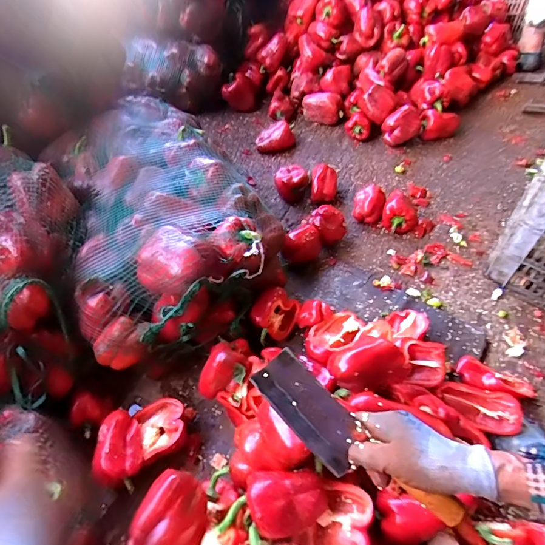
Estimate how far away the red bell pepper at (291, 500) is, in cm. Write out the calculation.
Endpoints: (247, 504), (327, 504)
Actual size ≈ 9.9 cm
Size in the image = 327 - 247 = 80 px
Focal length ≈ 380 px
Distance from the camera = focal length × actual size / size in the image = 380 × 9.9 / 80 = 47.0 cm
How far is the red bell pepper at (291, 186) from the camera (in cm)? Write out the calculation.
Endpoints: (291, 164), (291, 204)
Actual size ≈ 11.0 cm
Size in the image = 204 - 164 = 40 px
Distance from the camera = focal length × actual size / size in the image = 380 × 11.0 / 40 = 104.5 cm
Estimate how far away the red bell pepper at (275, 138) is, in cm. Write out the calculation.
Endpoints: (256, 148), (292, 130)
Actual size ≈ 12.6 cm
Size in the image = √((292 - 256)² + (148 - 130)²) = 40 px
Distance from the camera = focal length × actual size / size in the image = 380 × 12.6 / 40 = 119.7 cm
